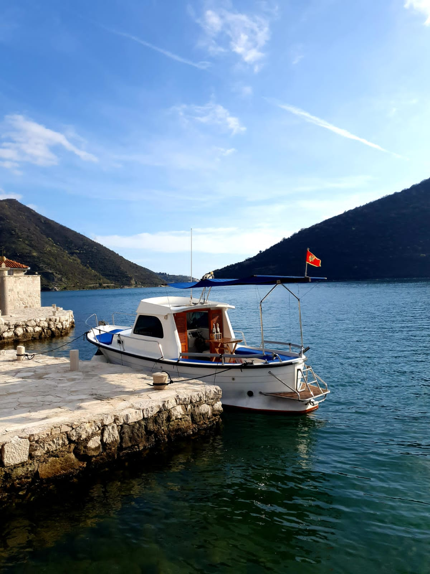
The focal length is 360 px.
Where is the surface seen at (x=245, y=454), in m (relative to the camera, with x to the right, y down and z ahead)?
(0.66, 3.55, 7.54)

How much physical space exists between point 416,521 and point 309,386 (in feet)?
14.6

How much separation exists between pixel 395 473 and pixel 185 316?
6.72 meters

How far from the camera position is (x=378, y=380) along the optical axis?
1290 centimetres

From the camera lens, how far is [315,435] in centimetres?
852

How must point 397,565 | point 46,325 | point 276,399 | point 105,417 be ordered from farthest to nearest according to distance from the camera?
point 46,325 > point 276,399 > point 105,417 > point 397,565

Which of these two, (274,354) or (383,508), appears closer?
(383,508)

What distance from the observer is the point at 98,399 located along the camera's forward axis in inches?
298

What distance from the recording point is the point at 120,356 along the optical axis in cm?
1184

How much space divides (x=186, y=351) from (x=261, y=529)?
6.32 m

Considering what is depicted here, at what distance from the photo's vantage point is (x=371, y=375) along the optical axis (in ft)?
44.4

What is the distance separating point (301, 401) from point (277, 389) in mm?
669

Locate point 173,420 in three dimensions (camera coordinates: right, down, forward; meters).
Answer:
(-0.91, 2.90, 7.76)

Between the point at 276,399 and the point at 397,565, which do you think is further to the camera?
the point at 276,399

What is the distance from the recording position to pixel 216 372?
380 inches

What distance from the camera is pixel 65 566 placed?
439cm

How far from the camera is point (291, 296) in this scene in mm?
71438

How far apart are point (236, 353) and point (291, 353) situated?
1965mm

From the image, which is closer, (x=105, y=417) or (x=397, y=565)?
(x=397, y=565)

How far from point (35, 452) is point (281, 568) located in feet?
13.3

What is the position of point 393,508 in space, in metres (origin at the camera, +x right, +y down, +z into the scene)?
(2.83, 3.52, 5.65)

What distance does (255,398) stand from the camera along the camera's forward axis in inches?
381

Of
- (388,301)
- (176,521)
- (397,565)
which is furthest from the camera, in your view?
(388,301)
